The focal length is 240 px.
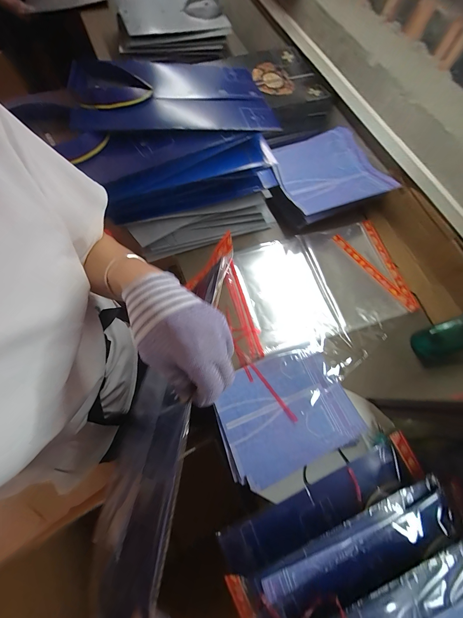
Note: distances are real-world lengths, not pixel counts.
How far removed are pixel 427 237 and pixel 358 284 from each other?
0.217m

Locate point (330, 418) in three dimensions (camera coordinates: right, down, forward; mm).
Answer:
(227, 251, 555)

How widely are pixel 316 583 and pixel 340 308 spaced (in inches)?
22.09

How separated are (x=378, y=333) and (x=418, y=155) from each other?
1.568 feet

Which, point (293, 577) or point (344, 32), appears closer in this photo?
point (293, 577)

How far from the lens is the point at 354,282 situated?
70.3cm

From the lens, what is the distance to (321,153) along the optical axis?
76.7 centimetres

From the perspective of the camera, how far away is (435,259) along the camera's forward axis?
2.198 ft

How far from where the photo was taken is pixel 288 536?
1.546 ft

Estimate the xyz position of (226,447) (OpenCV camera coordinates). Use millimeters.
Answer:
(-12, 312, 543)

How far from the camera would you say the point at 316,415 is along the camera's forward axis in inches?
21.96

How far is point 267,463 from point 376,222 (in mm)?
779

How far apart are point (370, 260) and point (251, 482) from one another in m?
0.679

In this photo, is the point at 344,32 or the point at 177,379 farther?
the point at 344,32

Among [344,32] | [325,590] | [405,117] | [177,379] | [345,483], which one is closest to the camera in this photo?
[177,379]

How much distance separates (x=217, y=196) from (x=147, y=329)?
48.6 cm

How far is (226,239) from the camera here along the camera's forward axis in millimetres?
316

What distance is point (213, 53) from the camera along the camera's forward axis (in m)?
1.034

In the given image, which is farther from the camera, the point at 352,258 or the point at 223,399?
the point at 352,258

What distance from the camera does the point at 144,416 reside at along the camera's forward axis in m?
0.418

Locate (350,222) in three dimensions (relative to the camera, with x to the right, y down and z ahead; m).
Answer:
(0.393, -0.284, 0.795)

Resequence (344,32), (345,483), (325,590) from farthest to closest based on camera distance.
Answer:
(344,32), (345,483), (325,590)

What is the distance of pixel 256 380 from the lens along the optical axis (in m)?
0.585
